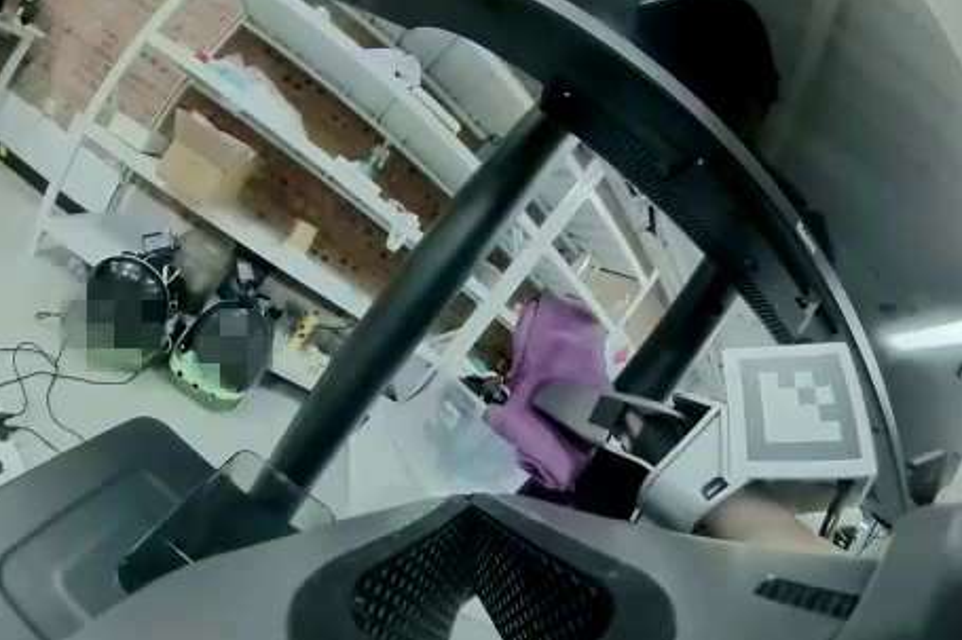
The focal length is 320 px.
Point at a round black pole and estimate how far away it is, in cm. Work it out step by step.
Location: (387, 334)
Endpoints: (393, 279), (441, 314)
Span in pixels = √((441 - 393)² + (314 - 279)²) = 59 px
True span ≈ 4.4 cm
Distance = focal length · true span / span in pixels = 320 · 4.4 / 59 = 23.9 cm
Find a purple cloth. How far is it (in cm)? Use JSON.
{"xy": [557, 336], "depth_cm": 22.7}
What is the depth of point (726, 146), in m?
0.114
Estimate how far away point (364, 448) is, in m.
1.321
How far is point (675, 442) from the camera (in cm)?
13.8
